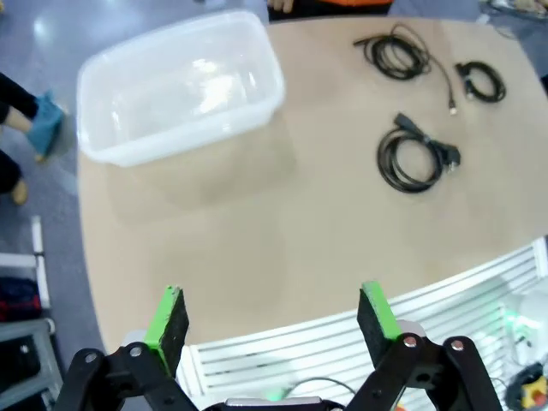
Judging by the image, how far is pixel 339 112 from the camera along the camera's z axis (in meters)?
0.555

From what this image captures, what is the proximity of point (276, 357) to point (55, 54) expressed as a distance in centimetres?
231.1

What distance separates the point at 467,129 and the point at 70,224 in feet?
5.606

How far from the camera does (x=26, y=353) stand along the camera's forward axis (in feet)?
3.400

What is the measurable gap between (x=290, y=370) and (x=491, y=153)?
646 millimetres

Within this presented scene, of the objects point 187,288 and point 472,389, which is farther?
point 187,288

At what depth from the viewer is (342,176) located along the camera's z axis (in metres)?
0.533

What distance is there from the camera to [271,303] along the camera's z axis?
0.496m

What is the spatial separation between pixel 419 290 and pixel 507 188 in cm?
30.7

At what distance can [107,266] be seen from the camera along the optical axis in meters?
0.497

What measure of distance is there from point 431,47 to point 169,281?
755 mm

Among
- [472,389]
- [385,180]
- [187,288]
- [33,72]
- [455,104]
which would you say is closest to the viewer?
[472,389]

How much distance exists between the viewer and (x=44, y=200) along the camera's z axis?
4.626 ft

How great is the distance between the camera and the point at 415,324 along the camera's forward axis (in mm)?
106

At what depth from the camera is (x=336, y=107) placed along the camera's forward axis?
0.556 metres

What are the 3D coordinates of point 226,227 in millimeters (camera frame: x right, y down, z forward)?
(-76, 26, 514)

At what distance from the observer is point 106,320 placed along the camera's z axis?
1.580ft

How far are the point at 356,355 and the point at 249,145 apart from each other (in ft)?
1.638

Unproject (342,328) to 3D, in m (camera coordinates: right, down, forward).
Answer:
(0.154, 0.253, 0.629)

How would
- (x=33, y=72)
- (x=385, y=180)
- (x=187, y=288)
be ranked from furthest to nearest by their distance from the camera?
1. (x=33, y=72)
2. (x=385, y=180)
3. (x=187, y=288)

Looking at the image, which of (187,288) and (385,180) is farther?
(385,180)

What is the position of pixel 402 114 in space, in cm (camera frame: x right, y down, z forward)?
(24.8, -18.6, 53.8)

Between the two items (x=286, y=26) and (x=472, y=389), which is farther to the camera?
(x=286, y=26)
